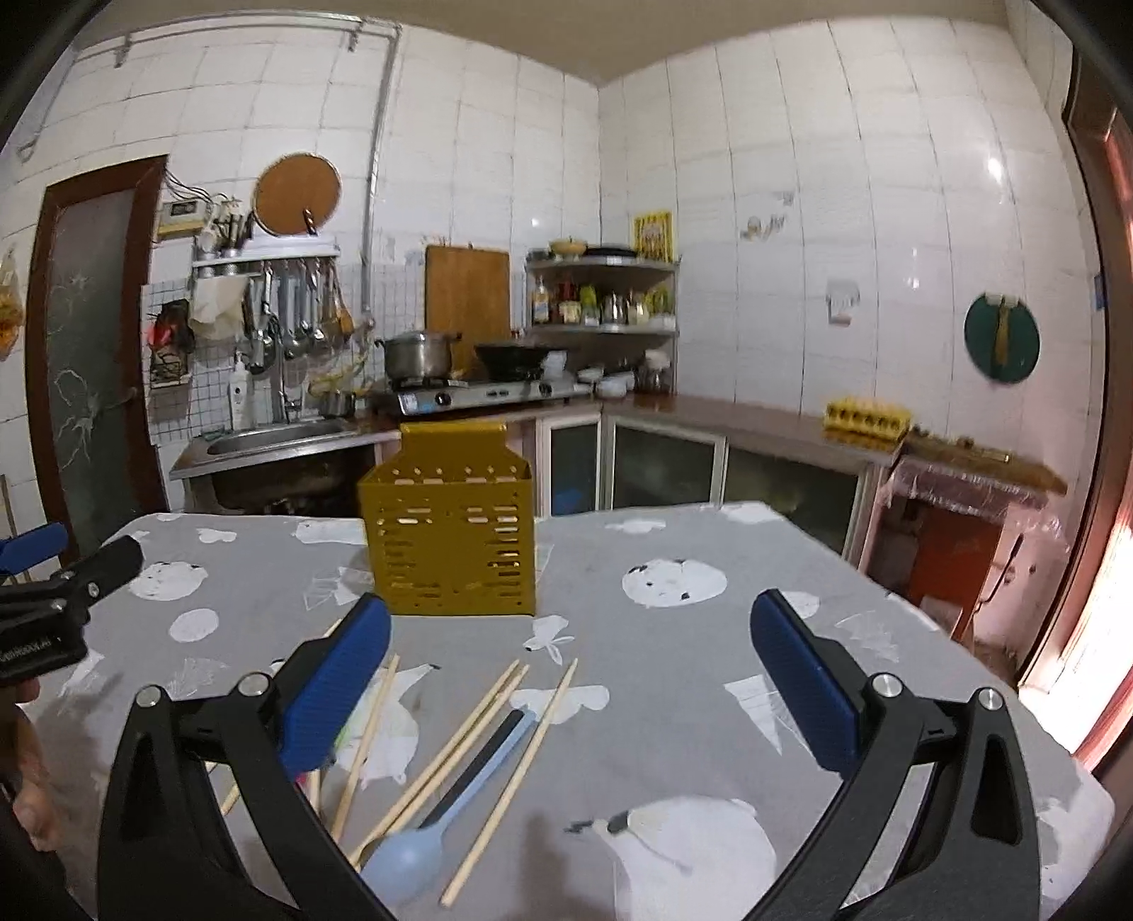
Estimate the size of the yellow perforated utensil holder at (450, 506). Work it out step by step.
Real size ≈ 18.4 cm
Edge pixels: (444, 422), (448, 614)
Size in the image = √((448 − 444)² + (614 − 422)²) = 192 px
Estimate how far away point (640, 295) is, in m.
2.026
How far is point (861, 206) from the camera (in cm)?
122.8
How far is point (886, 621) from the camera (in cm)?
32.8
